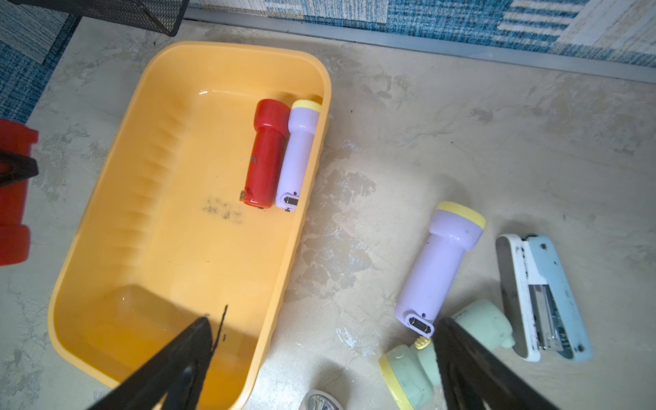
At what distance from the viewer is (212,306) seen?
0.290m

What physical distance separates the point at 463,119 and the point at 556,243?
0.157 meters

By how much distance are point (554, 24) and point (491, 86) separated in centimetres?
9.2

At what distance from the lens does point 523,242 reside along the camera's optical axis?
0.724 feet

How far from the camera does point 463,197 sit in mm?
262

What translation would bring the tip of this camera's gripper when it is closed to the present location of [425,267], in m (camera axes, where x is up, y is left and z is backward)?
(-0.009, -0.099, -0.131)

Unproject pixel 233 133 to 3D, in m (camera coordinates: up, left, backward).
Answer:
(0.095, 0.132, -0.336)

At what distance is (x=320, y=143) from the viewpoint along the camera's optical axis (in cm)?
23.8

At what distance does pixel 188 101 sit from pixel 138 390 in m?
0.374

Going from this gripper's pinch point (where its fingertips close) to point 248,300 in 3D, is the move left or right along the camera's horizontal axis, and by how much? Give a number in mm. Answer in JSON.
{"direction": "left", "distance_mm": 94}

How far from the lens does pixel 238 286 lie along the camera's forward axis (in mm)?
289

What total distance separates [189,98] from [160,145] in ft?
0.260

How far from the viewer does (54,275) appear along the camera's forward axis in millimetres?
348

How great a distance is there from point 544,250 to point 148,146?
18.30 inches

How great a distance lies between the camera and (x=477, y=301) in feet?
0.734

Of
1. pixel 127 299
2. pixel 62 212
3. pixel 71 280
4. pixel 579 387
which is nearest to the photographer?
pixel 579 387

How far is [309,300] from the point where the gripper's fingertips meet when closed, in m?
0.185

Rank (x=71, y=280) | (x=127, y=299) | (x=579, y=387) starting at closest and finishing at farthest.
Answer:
(x=579, y=387) < (x=71, y=280) < (x=127, y=299)

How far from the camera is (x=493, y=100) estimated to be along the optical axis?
278mm

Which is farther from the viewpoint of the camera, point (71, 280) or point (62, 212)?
point (62, 212)

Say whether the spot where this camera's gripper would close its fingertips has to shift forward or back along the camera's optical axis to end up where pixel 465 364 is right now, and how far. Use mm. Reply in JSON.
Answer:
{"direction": "back", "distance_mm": 18}

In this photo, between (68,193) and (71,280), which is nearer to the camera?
(71,280)

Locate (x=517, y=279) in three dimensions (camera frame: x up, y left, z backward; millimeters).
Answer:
(-67, -179, -213)

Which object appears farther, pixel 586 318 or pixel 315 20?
pixel 315 20

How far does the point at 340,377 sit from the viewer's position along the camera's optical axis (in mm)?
250

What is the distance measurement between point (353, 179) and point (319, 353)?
19.2cm

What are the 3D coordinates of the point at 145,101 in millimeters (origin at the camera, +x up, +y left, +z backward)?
(122, 231, -297)
